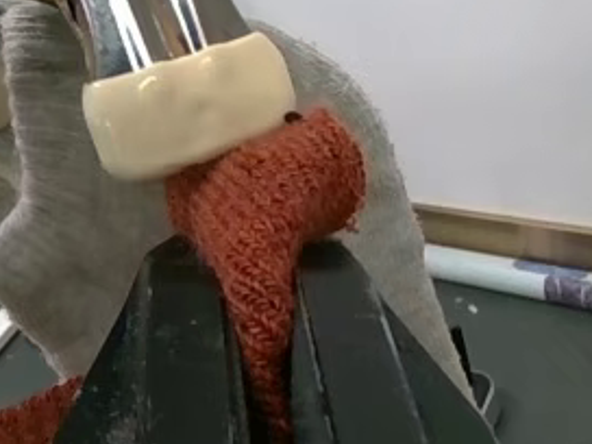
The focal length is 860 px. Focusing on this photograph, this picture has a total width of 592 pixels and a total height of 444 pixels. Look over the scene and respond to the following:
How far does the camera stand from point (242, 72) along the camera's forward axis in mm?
89

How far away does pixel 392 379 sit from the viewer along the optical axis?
72mm

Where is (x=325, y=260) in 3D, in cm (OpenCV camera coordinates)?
(0.3, 0.3, 8.2)

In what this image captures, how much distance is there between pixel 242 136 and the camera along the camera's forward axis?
87 millimetres

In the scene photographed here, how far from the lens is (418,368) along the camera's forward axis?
0.074 metres

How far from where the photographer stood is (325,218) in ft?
0.285

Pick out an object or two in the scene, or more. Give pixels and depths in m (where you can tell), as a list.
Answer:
- light grey sock [53,210]
- rust-red sock [268,210]: 0.083 m

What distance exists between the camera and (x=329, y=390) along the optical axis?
0.228 ft

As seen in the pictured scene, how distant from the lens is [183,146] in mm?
87

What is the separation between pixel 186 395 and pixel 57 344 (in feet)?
0.236

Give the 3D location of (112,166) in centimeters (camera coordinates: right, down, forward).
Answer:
(-2.0, -0.6, 9.0)

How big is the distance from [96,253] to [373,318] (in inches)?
2.48

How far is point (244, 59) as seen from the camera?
0.090 meters
